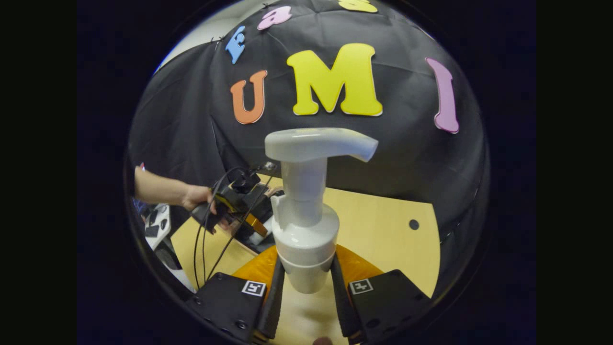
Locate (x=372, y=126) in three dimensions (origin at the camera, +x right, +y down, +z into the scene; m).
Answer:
(0.252, -0.251, 0.496)

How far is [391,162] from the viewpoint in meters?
0.556

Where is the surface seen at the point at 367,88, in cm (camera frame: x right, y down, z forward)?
(22.6, -39.8, 42.5)

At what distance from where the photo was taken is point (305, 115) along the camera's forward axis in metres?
0.605

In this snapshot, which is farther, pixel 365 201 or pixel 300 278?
pixel 365 201

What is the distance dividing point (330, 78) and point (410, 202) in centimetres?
66.9

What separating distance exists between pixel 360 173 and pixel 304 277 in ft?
2.015

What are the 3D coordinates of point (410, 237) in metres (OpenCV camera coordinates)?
(0.384, 0.204, 0.442)

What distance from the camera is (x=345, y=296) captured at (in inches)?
2.82

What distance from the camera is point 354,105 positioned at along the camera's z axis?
48.6 centimetres

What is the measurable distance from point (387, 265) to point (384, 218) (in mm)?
224

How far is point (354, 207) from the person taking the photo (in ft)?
2.079

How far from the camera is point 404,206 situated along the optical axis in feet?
1.887

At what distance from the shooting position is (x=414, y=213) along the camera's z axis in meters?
0.526

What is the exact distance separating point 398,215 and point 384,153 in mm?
286

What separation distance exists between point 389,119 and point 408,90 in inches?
5.91

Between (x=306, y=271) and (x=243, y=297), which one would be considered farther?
(x=306, y=271)

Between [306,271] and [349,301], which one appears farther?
[306,271]

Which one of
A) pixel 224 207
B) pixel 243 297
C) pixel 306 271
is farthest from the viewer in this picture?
pixel 224 207

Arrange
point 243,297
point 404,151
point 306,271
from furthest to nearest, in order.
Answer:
point 404,151
point 306,271
point 243,297

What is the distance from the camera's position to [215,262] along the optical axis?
1.444 ft

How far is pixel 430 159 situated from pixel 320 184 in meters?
0.617

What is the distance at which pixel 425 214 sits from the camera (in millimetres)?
503
